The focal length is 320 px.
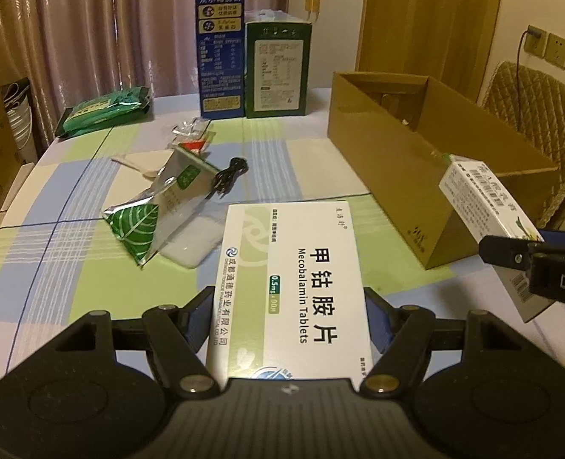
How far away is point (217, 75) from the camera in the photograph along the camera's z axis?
0.55 meters

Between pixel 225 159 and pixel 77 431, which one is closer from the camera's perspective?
pixel 77 431

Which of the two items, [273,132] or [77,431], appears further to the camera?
[273,132]

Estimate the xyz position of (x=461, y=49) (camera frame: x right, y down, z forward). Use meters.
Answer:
(0.566, -0.564, 0.765)

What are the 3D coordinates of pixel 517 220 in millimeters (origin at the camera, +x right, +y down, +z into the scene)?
(161, -4, 174)

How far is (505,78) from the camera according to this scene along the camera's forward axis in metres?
0.70

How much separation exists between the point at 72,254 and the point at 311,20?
3.654ft

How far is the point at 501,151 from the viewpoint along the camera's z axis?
40.3 cm

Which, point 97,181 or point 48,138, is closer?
point 97,181

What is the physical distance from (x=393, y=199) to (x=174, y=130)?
37.2cm

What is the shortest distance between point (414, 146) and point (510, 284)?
0.21m

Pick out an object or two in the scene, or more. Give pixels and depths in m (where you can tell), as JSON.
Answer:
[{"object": "ointment box", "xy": [488, 216], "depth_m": 0.180}, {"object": "green pack", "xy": [106, 112], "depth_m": 0.567}, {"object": "silver-green foil pouch", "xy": [157, 212], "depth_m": 0.356}, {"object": "blue carton", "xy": [220, 51], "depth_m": 0.520}, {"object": "black cable", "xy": [229, 174]}, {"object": "wide white tablet box", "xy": [293, 280], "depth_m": 0.145}]

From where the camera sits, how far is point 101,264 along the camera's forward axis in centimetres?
33.7

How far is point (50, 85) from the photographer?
118.3 centimetres

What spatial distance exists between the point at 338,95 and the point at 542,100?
2.115 feet

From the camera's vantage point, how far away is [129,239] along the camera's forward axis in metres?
0.34

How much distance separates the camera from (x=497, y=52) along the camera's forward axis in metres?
0.75

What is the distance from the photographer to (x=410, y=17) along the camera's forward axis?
67.7 cm
